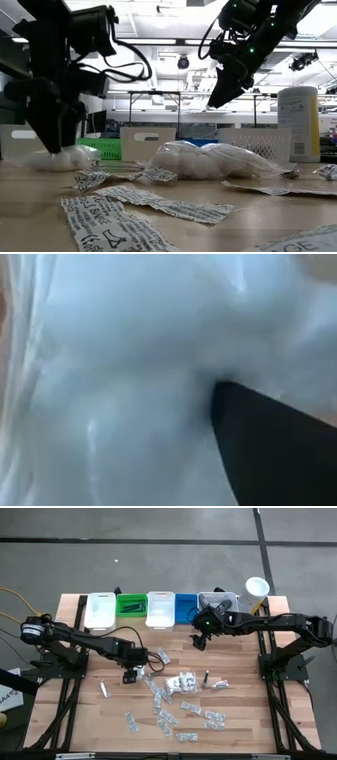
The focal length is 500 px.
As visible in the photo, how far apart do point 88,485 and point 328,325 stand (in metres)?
0.059

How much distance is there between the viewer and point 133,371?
4.02 inches

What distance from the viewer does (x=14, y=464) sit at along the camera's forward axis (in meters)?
0.114

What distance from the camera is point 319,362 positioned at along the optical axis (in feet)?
0.367

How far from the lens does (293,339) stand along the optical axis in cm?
10.7

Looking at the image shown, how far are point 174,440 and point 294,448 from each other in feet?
0.102

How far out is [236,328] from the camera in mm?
102

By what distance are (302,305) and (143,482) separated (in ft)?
0.161

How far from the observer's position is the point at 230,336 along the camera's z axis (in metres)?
0.103

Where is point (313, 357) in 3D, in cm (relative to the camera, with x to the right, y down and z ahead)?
(2.8, -0.5, 11.1)

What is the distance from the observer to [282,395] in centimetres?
11.4

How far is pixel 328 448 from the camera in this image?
8.3cm

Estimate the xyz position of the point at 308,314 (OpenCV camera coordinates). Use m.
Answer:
(0.027, -0.013, 0.106)

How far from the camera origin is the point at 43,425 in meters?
0.107

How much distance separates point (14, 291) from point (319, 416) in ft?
0.239

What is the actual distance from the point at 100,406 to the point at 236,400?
27 mm

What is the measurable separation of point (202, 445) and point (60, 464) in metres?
0.031

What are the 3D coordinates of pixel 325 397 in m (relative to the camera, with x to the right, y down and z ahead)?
(0.032, 0.003, 0.118)
